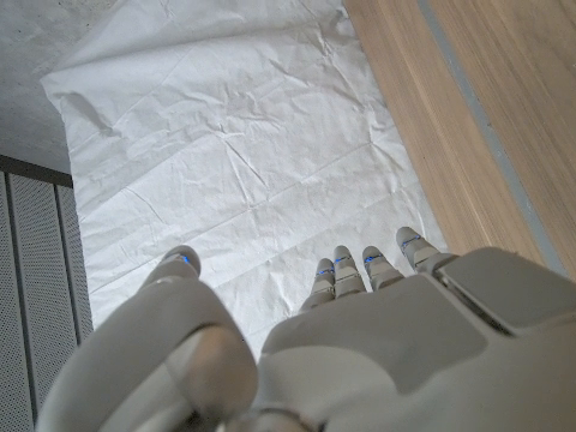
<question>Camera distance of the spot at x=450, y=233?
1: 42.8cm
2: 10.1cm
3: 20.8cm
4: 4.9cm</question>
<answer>1</answer>
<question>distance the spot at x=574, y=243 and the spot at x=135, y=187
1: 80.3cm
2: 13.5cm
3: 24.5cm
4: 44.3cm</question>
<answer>1</answer>
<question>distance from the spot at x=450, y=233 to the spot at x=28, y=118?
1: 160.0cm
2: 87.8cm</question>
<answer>1</answer>
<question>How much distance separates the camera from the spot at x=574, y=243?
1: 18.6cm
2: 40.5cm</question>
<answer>1</answer>
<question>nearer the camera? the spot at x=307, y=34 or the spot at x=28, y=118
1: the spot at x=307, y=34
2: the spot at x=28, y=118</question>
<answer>1</answer>
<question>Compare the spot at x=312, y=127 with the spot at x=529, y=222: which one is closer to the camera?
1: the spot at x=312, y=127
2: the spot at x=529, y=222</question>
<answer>2</answer>
